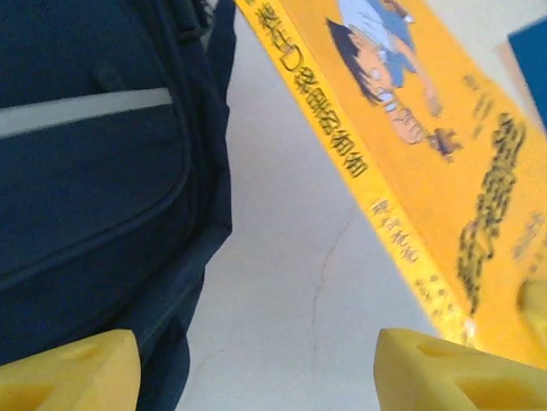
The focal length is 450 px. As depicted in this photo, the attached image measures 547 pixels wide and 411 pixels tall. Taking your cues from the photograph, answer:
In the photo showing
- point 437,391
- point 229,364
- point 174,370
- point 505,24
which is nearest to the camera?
point 437,391

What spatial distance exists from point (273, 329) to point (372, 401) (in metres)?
0.118

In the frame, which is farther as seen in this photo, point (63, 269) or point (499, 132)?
point (499, 132)

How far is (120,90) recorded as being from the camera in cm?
20.1

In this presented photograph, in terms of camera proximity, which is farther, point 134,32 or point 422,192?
point 134,32

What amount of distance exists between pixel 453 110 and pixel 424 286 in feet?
0.301

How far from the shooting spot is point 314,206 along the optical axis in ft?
1.281

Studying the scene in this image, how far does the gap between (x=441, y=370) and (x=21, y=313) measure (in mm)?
137

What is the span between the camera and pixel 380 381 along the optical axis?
0.095 m

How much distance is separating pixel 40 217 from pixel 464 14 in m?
0.584

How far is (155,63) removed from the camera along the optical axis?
0.228m

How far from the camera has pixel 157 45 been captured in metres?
0.247

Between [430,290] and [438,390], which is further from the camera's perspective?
[430,290]

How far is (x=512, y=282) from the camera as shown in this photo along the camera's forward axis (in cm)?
17.4

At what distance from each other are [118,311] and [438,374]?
5.55 inches

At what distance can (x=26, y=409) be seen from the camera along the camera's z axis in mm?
72

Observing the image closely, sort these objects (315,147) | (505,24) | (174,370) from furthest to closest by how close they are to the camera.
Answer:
(505,24), (315,147), (174,370)

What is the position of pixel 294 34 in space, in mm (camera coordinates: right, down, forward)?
(7, -53, 135)

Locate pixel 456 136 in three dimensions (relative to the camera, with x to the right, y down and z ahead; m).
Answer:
(0.077, -0.030, 0.191)

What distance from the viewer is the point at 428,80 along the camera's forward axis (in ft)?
0.642

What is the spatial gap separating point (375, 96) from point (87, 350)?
126 mm

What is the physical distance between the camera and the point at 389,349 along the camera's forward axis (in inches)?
3.45

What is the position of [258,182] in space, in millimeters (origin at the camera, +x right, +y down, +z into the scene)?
(-12, -18, 348)
